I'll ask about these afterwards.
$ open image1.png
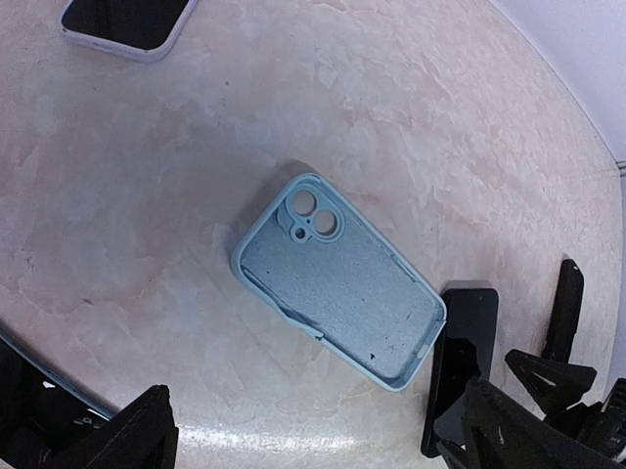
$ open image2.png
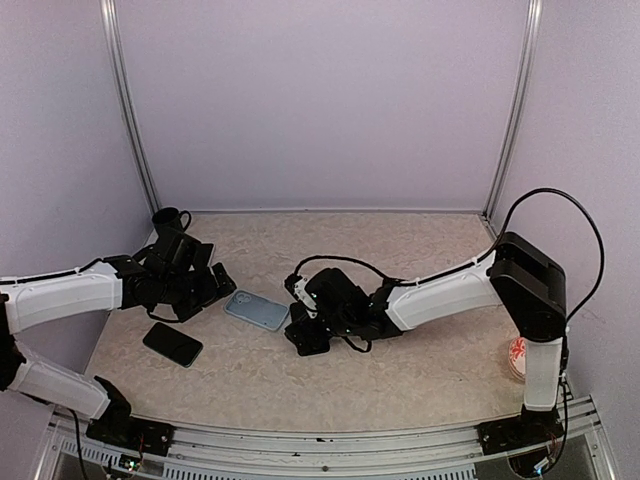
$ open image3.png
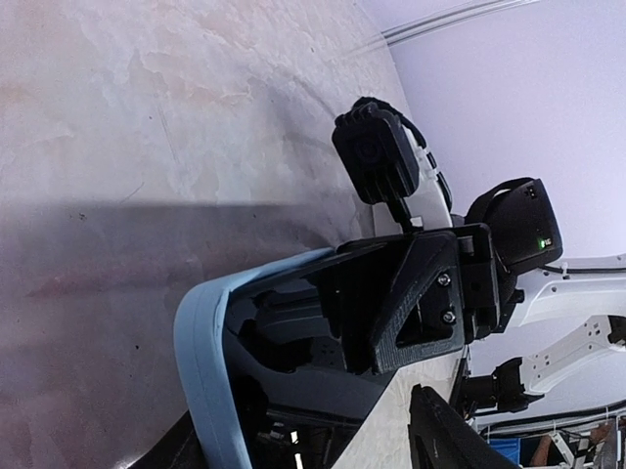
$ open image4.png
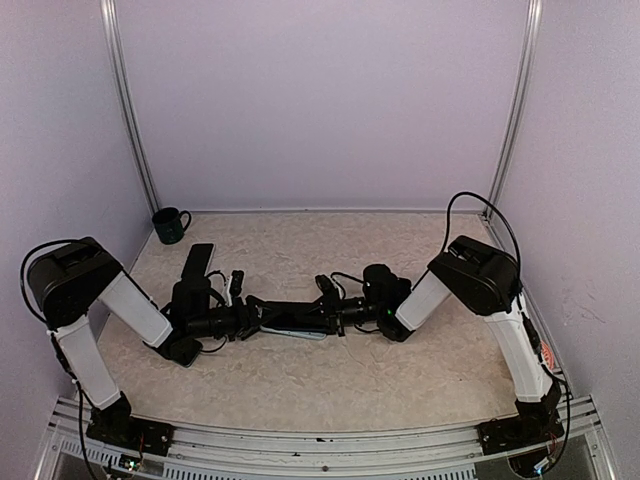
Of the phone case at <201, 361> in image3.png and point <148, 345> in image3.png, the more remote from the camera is point <148, 345> in image3.png.
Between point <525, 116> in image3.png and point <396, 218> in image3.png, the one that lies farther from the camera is point <525, 116> in image3.png.
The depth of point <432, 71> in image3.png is twenty-eight inches.
